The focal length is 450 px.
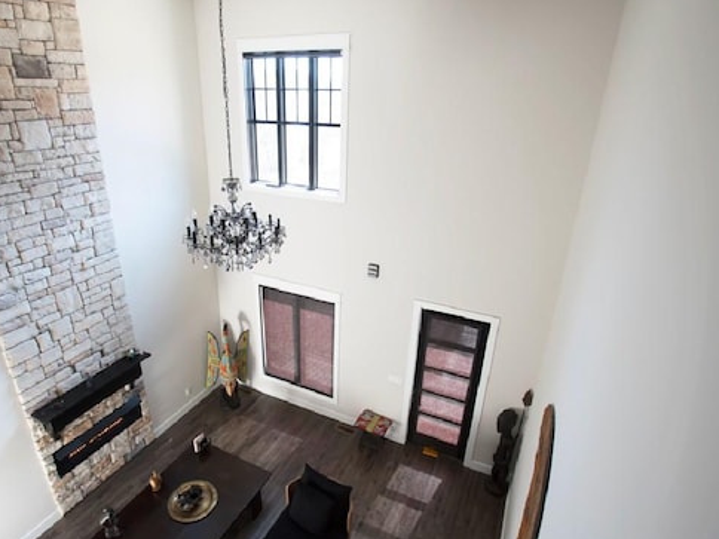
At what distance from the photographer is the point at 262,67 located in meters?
5.66

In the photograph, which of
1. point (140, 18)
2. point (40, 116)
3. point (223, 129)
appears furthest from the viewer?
point (223, 129)

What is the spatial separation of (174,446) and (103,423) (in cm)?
122

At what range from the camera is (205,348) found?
6994 millimetres

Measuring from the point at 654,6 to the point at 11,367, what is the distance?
5.79 m

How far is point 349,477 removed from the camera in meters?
5.94

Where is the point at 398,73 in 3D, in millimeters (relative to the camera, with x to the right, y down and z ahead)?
(407, -2092, 4839)

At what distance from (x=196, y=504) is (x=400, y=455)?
2.72m

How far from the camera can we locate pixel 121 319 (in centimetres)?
541

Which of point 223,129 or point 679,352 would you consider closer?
point 679,352

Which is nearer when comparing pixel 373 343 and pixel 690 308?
pixel 690 308

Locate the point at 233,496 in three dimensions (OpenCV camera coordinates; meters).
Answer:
(-1.41, 2.52, 5.00)

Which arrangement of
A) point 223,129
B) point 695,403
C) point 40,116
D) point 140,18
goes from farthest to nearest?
point 223,129 > point 140,18 > point 40,116 > point 695,403

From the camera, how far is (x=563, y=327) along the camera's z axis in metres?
3.91

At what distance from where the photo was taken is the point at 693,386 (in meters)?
1.30

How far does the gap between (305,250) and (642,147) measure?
441 cm

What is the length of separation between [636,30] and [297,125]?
3.81m

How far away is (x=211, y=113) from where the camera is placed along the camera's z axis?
5981 millimetres

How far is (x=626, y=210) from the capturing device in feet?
7.61

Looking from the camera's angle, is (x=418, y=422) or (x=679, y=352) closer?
(x=679, y=352)

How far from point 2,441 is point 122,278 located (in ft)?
6.67

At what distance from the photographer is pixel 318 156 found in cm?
578

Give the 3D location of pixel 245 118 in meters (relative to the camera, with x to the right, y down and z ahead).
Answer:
(-1.51, -2.00, 5.84)
